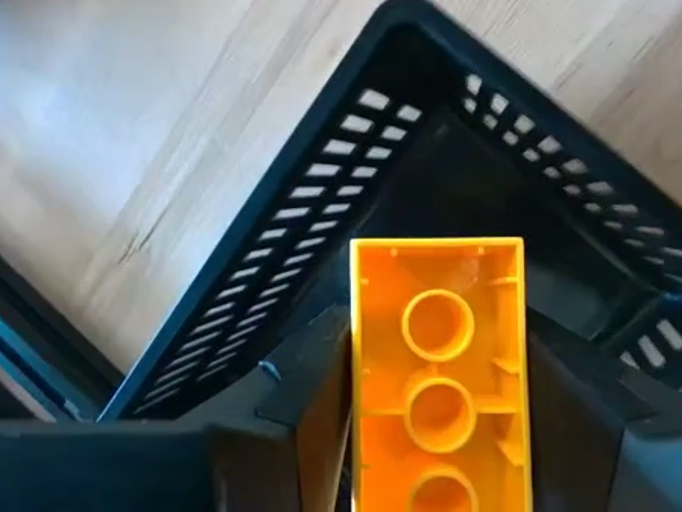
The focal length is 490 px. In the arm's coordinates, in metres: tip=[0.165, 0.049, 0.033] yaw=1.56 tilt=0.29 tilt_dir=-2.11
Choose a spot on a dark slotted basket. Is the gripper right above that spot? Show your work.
Dark slotted basket: at (433, 152)
Going straight down, the gripper lands at: (433, 329)
Error right in the image ≈ -0.009 m
Error up in the image ≈ 0.038 m
Image right, in the arm's axes = (cos(yaw), sin(yaw)) = (cos(1.56), sin(1.56)) = (0.011, 1.000)
Image up, in the arm's axes = (-sin(yaw), cos(yaw)) = (-1.000, 0.011)
Move = error right * image right + error up * image up = -0.009 * (0.011, 1.000) + 0.038 * (-1.000, 0.011) = (-0.038, -0.009) m
Goal = tip + move = (0.165, 0.049) + (-0.038, -0.009) = (0.127, 0.040) m
Distance to move = sqrt((-0.038)^2 + (-0.009)^2) = 0.039 m
Lined up (within 0.02 m)? 0.039 >= 0.02, so no
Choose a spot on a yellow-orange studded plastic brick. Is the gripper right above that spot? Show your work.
Yellow-orange studded plastic brick: at (436, 286)
Going straight down, the gripper lands at: (433, 329)
Error right in the image ≈ 0.002 m
Error up in the image ≈ 0.014 m
Image right, in the arm's axes = (cos(yaw), sin(yaw)) = (cos(1.56), sin(1.56)) = (0.011, 1.000)
Image up, in the arm's axes = (-sin(yaw), cos(yaw)) = (-1.000, 0.011)
Move = error right * image right + error up * image up = 0.002 * (0.011, 1.000) + 0.014 * (-1.000, 0.011) = (-0.014, 0.002) m
Goal = tip + move = (0.165, 0.049) + (-0.014, 0.002) = (0.151, 0.051) m
Distance to move = sqrt((-0.014)^2 + 0.002^2) = 0.014 m
Lined up (within 0.02 m)? 0.014 < 0.02, so yes
